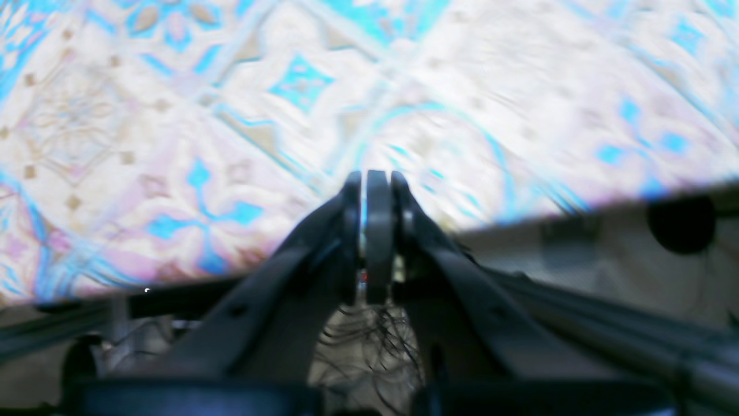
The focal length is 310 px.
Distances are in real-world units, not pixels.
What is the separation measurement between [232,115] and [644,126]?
0.233 metres

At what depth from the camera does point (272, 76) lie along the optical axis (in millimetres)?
172

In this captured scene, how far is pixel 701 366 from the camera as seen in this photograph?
15.4 centimetres

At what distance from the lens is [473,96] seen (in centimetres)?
17.7

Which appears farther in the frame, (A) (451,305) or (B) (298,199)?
(B) (298,199)

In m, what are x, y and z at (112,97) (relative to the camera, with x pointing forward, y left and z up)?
(0.167, 0.141, 0.061)

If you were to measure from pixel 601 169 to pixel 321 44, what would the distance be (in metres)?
0.173

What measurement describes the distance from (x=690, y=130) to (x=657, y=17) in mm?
72

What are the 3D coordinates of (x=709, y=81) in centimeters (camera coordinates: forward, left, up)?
(18.4, -20.1, 7.8)

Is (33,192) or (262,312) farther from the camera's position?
(33,192)

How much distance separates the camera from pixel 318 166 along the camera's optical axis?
17.0 centimetres

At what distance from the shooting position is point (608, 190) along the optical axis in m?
0.175

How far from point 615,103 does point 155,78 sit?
0.848 ft

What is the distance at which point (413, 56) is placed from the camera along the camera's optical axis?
0.581 feet

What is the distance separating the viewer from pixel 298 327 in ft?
0.240

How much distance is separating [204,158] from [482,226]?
15.5cm

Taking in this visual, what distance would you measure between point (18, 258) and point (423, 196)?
0.214m

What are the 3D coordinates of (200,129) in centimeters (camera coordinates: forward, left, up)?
(16.8, 9.3, 4.4)

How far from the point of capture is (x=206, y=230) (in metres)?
0.164

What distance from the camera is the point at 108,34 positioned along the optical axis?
0.169m
